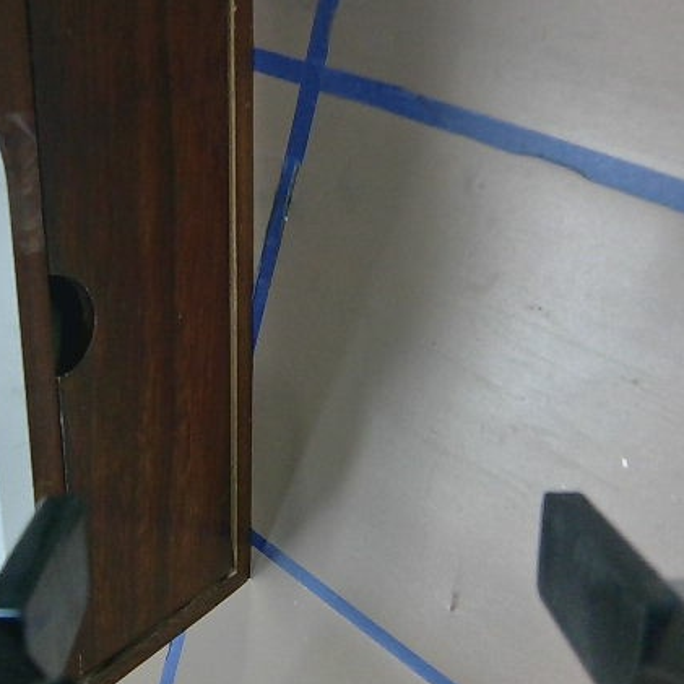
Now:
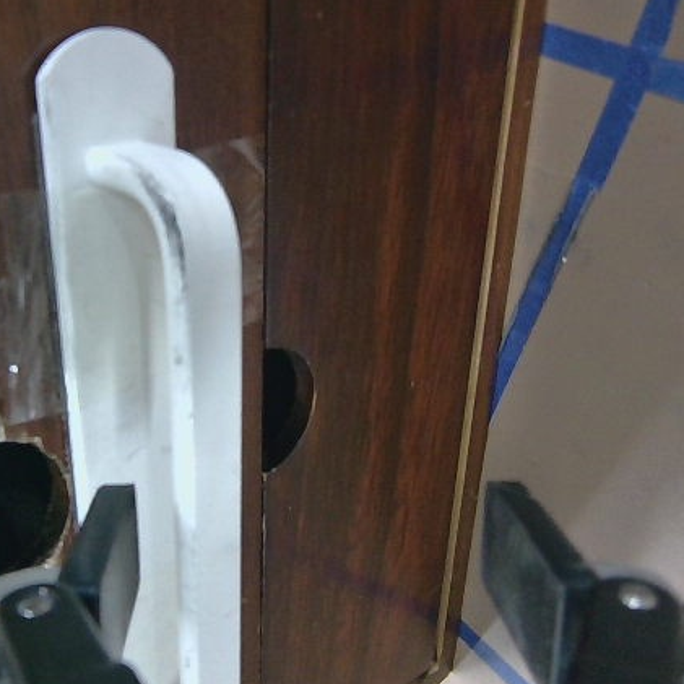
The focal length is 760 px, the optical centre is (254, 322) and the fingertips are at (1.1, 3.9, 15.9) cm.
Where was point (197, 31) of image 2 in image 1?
out of view
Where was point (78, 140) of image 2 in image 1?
out of view
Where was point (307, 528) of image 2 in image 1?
[101, 428]
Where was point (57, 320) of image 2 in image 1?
out of view
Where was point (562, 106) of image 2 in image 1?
[270, 105]
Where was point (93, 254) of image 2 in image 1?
out of view
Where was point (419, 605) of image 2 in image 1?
[211, 511]
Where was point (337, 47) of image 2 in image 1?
[86, 54]
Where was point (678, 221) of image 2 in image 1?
[351, 182]
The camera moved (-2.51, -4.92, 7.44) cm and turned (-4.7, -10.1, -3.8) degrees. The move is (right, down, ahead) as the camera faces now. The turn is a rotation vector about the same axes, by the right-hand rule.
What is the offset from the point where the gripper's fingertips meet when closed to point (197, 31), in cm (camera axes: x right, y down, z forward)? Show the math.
Match in image 1: out of view, so can't triangulate
Estimated depth ≈ 15.7 cm
Right of the camera = (x - centre x) × depth / focal length = (197 - 254) × 15.7 / 760 = -1.2 cm
Down from the camera = (y - centre y) × depth / focal length = (31 - 322) × 15.7 / 760 = -6.0 cm
Offset = (right, down, depth) - fingertips = (-1.2, -6.0, 15.7) - (1.1, 3.9, 15.9) = (-2.3, -9.9, -0.2) cm
Is that point where the fingertips would close? no
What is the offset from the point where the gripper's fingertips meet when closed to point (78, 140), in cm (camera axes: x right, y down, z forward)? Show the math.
Match in image 1: out of view, so can't triangulate
Estimated depth ≈ 14.3 cm
Right of the camera = (x - centre x) × depth / focal length = (78 - 254) × 14.3 / 760 = -3.3 cm
Down from the camera = (y - centre y) × depth / focal length = (140 - 322) × 14.3 / 760 = -3.4 cm
Offset = (right, down, depth) - fingertips = (-3.3, -3.4, 14.3) - (1.1, 3.9, 15.9) = (-4.4, -7.3, -1.6) cm
Is that point where the fingertips would close? no
